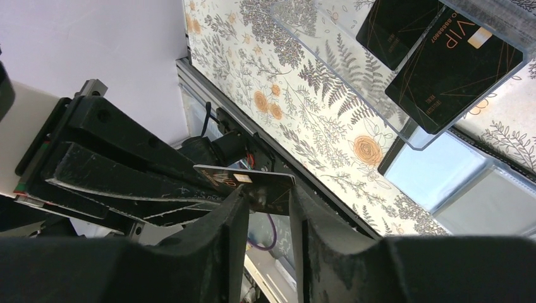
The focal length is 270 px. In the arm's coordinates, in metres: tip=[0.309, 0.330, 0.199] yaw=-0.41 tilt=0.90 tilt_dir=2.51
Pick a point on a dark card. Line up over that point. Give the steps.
Dark card: pixel (462, 59)
Spot straight below the gripper: (415, 99)
Offset right in the picture ≈ 0.020 m
Offset up in the picture ≈ 0.039 m
Picture right, in the arm's axes = (cos(yaw), sin(yaw)) = (cos(-0.41), sin(-0.41)) = (0.917, -0.399)
Picture up, in the arm's axes = (-sin(yaw), cos(yaw)) = (0.399, 0.917)
Move = offset right · picture right + offset up · picture up = 0.020 · (0.917, -0.399) + 0.039 · (0.399, 0.917) = (0.034, 0.028) m
New position = tip + move = (0.309, 0.330) + (0.034, 0.028) = (0.343, 0.358) m
Length of the move = √(0.034² + 0.028²) = 0.044 m
Lined up before moving (within 0.02 m)? 0.044 ≥ 0.02, so no
